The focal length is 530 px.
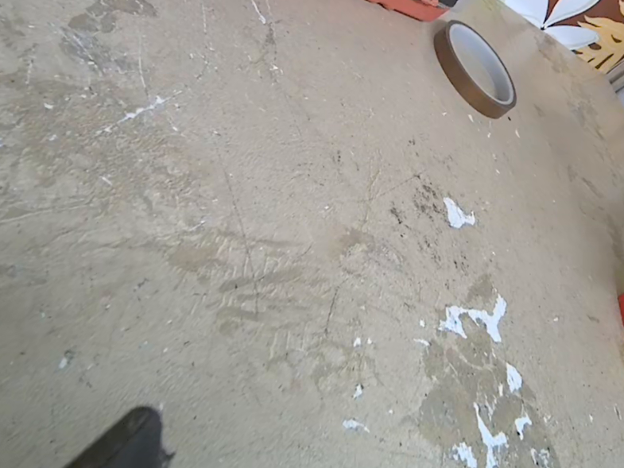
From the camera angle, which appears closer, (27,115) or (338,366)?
(27,115)

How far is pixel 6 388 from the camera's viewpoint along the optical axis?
0.178 meters

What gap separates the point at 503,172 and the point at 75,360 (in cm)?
32.0

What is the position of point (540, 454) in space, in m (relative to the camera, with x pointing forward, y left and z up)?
(0.291, -0.125, -0.110)

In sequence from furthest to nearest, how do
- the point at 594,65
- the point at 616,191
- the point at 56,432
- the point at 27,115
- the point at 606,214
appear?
the point at 594,65
the point at 616,191
the point at 606,214
the point at 27,115
the point at 56,432

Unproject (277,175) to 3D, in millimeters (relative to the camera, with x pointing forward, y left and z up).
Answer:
(267, 15, 28)

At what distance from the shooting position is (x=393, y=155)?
33.0 cm

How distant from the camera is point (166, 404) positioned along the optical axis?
0.650 feet

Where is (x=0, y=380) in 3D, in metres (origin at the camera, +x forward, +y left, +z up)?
(0.177, 0.082, -0.035)

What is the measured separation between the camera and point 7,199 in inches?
7.74

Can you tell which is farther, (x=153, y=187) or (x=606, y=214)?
(x=606, y=214)

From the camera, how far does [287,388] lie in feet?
0.734

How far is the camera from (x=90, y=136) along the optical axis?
0.727ft

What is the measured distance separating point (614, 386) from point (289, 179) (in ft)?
0.904

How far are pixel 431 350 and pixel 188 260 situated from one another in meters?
0.127

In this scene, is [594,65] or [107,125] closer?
[107,125]

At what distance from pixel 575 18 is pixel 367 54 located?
1.727 feet

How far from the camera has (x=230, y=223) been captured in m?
0.241

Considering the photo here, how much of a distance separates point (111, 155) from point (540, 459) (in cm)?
25.2

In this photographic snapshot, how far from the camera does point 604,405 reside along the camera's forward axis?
1.140 ft

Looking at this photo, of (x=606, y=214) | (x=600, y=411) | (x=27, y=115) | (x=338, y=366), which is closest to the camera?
(x=27, y=115)

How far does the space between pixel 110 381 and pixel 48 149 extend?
0.259ft

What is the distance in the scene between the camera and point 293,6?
1.101ft
